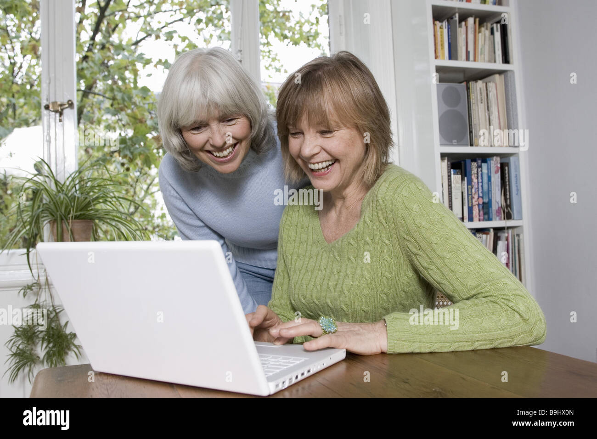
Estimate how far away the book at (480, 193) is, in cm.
278.3
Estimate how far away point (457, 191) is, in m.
2.736
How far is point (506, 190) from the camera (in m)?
2.811
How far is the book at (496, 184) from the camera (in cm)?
280.3
